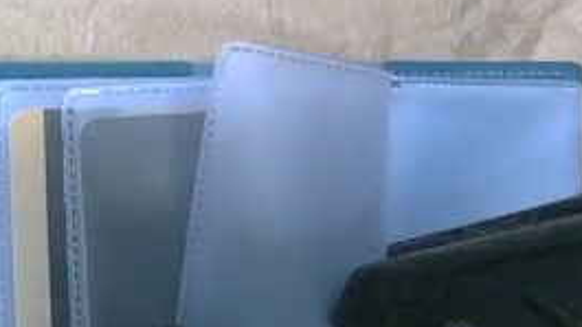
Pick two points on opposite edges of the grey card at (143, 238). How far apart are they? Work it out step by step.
Real span ≈ 1.8 cm
Opposite edges: (85, 241), (186, 237)
Apparent span = √((186 - 85)² + (241 - 237)²) = 101 px
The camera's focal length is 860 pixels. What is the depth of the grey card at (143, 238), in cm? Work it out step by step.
Distance = focal length · real span / apparent span = 860 · 1.8 / 101 = 15.3 cm
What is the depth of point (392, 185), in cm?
18.3
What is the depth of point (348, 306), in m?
0.159
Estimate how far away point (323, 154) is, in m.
0.166
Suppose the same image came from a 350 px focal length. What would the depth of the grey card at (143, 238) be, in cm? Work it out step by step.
Distance = focal length · real span / apparent span = 350 · 1.8 / 101 = 6.2 cm
